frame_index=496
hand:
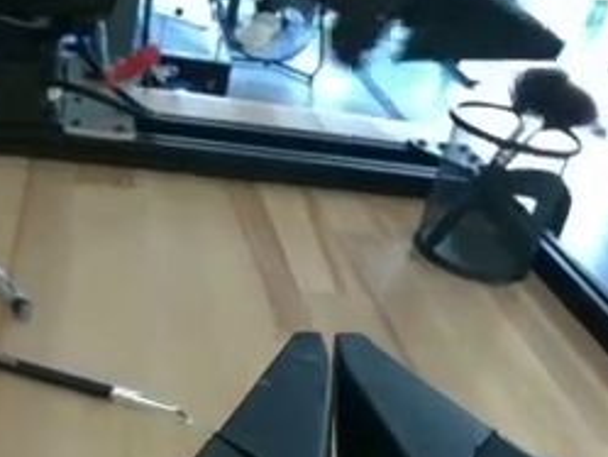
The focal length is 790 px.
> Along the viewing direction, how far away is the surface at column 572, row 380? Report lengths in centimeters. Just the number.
45.0
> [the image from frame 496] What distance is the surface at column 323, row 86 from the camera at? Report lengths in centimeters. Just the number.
364.2
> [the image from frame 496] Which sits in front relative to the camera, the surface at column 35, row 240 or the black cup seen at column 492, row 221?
surface at column 35, row 240
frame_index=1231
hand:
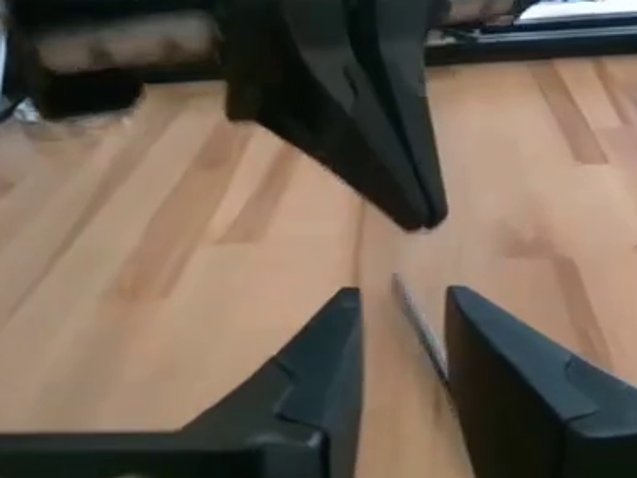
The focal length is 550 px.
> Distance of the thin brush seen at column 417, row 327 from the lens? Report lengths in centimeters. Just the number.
26.3
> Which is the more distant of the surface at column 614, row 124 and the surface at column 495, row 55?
surface at column 495, row 55
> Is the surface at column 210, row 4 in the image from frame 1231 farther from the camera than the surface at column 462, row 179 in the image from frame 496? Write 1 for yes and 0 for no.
0
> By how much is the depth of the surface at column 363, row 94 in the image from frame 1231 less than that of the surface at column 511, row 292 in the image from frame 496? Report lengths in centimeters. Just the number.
38.0
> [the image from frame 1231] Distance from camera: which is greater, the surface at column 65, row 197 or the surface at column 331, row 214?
surface at column 65, row 197
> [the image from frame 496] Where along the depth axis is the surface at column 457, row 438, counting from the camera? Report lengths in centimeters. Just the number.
7.4
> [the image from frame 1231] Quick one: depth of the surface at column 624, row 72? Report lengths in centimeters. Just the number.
46.6
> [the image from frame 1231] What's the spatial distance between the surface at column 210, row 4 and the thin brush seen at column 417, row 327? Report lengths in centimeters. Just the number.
17.1
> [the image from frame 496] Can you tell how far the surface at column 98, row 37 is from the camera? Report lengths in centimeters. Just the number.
61.7
